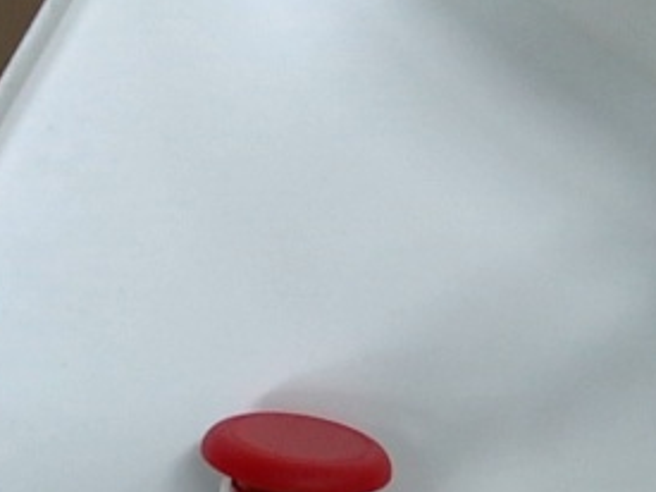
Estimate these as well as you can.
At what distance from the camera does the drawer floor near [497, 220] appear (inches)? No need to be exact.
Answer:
8
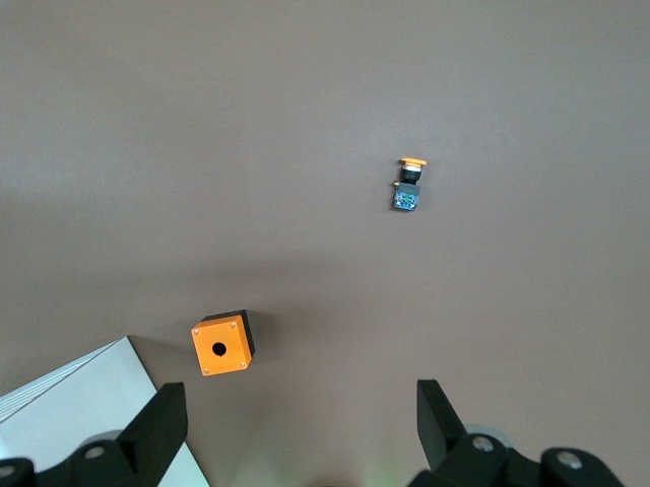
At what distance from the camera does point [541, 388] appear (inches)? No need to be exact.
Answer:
26
